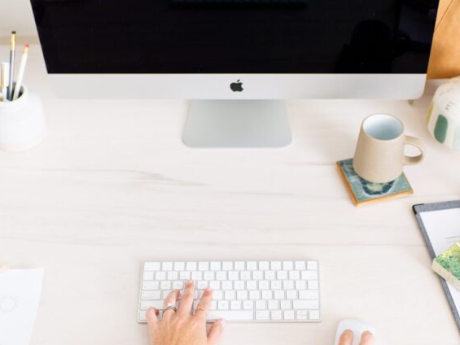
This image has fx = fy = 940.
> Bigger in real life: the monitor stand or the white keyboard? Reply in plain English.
the white keyboard
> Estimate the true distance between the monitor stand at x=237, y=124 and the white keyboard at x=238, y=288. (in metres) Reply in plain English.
They're about 0.35 meters apart.
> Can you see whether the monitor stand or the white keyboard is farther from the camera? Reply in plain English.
My answer is the monitor stand.
